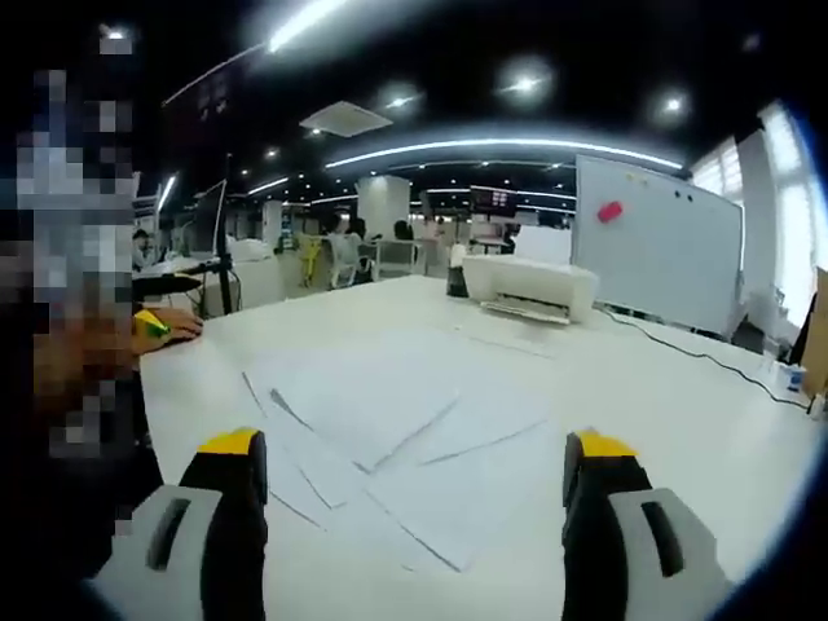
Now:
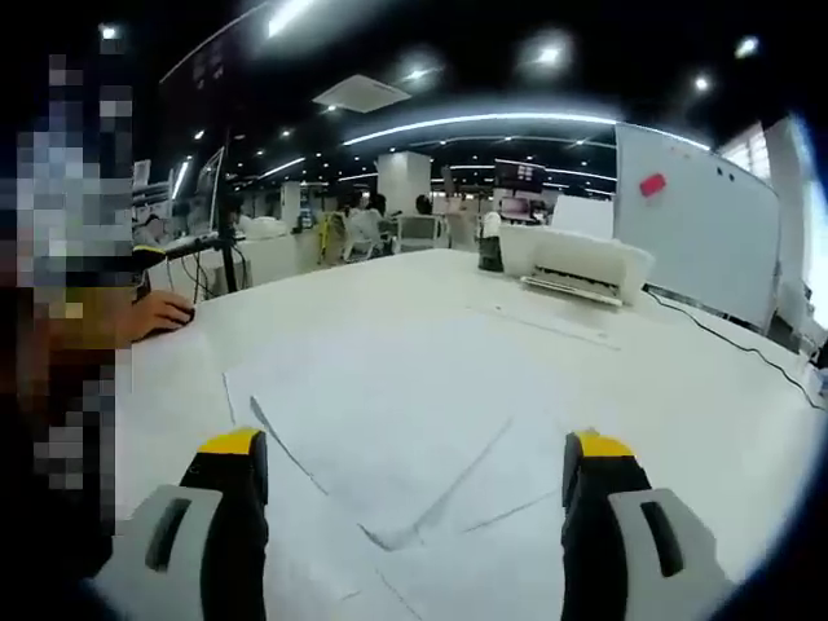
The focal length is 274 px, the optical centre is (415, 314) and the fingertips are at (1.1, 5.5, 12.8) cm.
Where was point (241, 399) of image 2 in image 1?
[262, 393]
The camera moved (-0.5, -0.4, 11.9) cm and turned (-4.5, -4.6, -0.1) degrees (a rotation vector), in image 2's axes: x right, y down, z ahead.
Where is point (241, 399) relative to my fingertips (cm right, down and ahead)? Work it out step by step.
Same point in image 1: (262, 393)
Lens distortion: too large to triangulate
Depth: about 21.9 cm
Right of the camera: about -17.0 cm
Down from the camera: about 8.3 cm
Offset = (right, down, depth) - fingertips = (-17.0, 8.3, 21.9) - (1.1, 5.5, 12.8) = (-18.1, 2.8, 9.1) cm
Would closing now pinch that exact spot? no
